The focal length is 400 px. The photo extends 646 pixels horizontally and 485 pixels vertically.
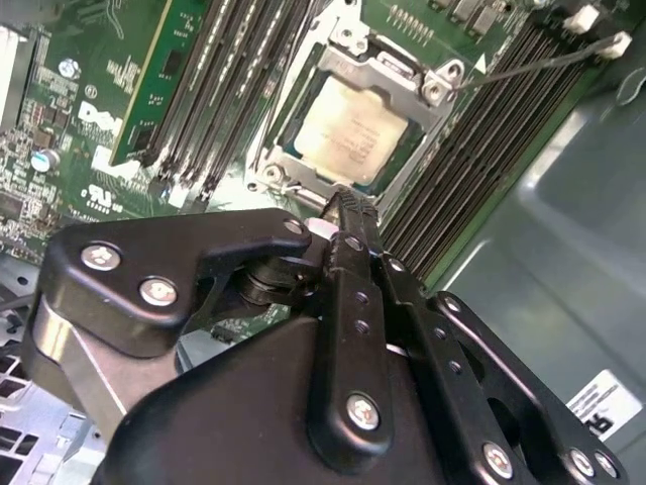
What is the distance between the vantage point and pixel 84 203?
0.655 feet

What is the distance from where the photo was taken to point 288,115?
18.5 centimetres

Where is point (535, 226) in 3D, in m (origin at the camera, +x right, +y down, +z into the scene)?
(0.101, -0.006, 0.187)

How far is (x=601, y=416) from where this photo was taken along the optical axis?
12.7 centimetres

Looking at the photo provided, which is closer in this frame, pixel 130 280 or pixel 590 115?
pixel 130 280

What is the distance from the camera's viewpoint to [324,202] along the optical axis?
20.1 cm

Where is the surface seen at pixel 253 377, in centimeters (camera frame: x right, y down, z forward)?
(-1.1, 2.3, 6.7)

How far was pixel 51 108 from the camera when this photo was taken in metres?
0.18

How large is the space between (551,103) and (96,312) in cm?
20.8

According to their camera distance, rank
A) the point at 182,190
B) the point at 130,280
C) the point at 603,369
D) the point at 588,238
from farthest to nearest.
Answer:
the point at 182,190 > the point at 588,238 > the point at 603,369 > the point at 130,280

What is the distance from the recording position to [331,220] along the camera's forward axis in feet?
0.51

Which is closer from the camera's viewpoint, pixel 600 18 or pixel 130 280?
pixel 130 280

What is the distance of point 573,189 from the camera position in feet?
0.58

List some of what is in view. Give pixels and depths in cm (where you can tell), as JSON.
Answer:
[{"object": "thin wire locking lever", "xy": [534, 64]}, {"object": "cpu cover", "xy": [396, 68], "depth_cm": 17.6}]

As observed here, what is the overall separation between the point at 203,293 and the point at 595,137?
0.605ft

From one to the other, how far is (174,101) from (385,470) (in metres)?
0.17

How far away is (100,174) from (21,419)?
137 millimetres

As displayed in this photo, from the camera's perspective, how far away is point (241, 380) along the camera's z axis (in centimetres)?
6.5
